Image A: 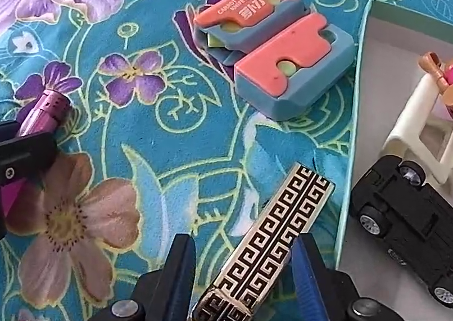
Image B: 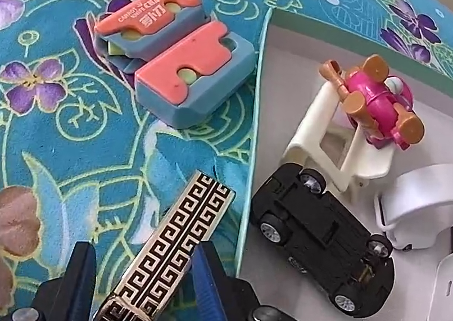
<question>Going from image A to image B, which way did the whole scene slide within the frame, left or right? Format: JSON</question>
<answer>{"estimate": "left"}</answer>
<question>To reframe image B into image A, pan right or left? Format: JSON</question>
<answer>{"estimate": "left"}</answer>
